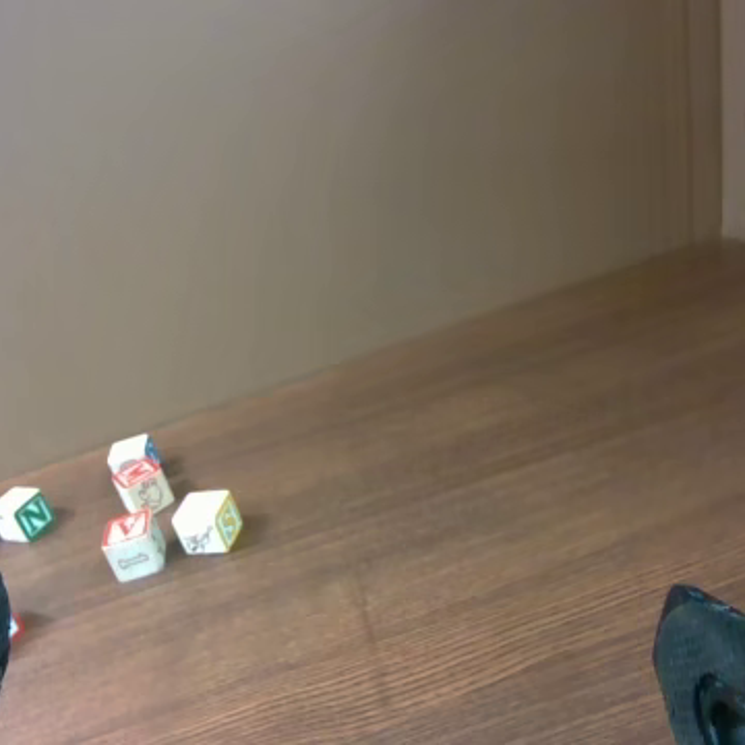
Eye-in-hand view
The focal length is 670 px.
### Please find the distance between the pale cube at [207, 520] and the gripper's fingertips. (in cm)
About 34.3 cm.

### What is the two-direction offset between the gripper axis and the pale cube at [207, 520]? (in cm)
Left: 8.1 cm / down: 19.0 cm.

